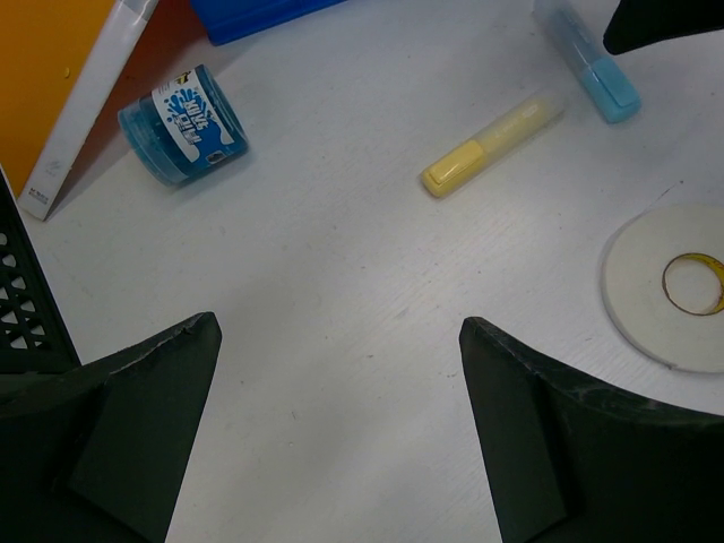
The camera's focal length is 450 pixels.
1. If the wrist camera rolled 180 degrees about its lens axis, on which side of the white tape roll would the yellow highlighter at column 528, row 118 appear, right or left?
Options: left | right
right
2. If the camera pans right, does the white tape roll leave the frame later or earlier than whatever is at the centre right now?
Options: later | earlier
later
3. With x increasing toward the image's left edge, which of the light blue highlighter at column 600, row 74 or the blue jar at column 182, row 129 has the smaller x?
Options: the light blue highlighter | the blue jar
the light blue highlighter
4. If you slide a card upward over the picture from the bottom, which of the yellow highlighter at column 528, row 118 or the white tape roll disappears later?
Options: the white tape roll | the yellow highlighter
the yellow highlighter
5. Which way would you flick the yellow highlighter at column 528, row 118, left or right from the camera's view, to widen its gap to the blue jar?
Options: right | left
right
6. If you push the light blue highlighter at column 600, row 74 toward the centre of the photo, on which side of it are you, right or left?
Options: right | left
right
